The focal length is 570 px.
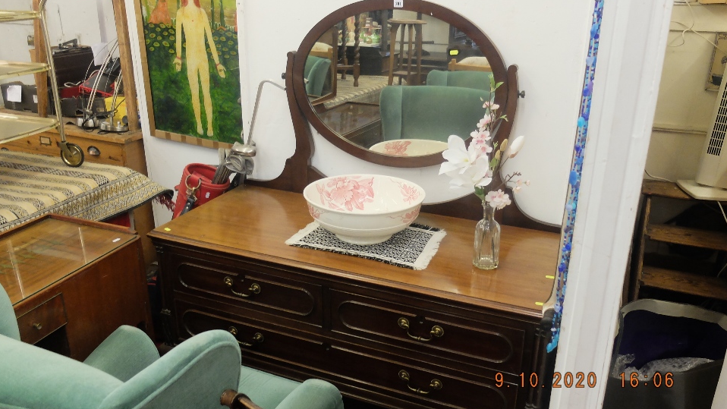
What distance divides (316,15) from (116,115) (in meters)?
1.11

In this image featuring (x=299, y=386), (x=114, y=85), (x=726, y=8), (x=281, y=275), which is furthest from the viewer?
(x=114, y=85)

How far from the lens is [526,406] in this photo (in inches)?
57.7

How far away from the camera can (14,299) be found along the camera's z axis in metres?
1.39

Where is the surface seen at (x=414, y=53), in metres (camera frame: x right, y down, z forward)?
(0.16, -0.47, 1.75)

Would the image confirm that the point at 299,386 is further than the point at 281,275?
No

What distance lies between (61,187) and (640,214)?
6.73 ft

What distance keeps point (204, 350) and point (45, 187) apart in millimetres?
1453

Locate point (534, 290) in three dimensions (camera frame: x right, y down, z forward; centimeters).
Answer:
(44, 22, 145)

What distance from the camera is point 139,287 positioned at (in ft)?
5.86

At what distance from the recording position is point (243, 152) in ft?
6.77

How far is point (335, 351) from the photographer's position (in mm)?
1669

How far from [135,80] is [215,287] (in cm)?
107

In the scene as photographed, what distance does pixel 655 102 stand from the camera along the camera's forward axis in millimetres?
729

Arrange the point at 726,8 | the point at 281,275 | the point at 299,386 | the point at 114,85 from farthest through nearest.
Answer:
the point at 114,85, the point at 726,8, the point at 281,275, the point at 299,386

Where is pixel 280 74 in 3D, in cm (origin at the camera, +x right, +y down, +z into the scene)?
(-30, -46, 203)

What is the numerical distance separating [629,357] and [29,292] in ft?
5.91

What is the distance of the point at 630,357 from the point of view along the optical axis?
1.88 meters

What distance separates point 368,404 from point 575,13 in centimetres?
135

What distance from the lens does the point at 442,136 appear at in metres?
1.82

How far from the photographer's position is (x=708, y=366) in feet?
5.40

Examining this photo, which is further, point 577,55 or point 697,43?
point 697,43

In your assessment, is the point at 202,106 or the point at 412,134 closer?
the point at 412,134
